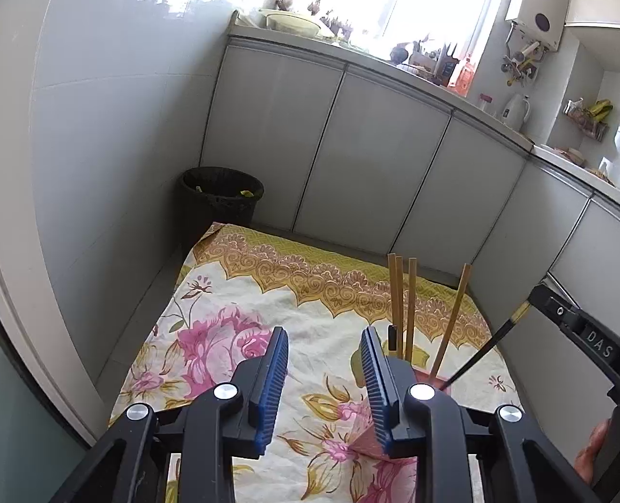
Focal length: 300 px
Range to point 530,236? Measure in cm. 87.4cm
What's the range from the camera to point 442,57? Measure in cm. 119.1cm
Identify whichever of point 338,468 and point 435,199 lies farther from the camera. point 435,199
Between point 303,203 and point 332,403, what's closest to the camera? point 332,403
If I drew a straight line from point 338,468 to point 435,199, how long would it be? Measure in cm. 101.1cm
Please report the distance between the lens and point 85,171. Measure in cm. 37.0cm
